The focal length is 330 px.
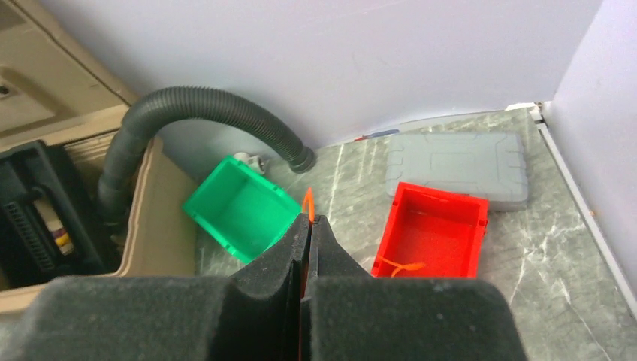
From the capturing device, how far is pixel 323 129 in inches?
23.48

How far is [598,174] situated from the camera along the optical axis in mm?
463

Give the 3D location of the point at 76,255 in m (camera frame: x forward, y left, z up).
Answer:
(0.576, 0.443, -0.136)

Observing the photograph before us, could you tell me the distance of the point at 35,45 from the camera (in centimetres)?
40.9

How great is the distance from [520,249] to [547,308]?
80mm

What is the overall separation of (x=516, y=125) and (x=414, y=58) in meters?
0.223

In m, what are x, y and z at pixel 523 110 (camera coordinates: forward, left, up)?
(0.557, -0.344, 0.118)

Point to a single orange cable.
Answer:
(309, 204)

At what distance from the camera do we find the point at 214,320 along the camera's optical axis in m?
0.032

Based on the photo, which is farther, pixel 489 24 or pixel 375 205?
pixel 375 205

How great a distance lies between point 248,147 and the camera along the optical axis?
62.0 cm

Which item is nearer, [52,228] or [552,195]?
[552,195]

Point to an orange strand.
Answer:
(398, 266)

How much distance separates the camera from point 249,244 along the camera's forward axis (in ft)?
1.840

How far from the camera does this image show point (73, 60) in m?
0.396

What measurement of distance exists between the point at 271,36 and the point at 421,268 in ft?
1.252

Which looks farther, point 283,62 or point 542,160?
point 542,160

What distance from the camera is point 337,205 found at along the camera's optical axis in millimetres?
560

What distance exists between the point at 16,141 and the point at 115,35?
0.982ft
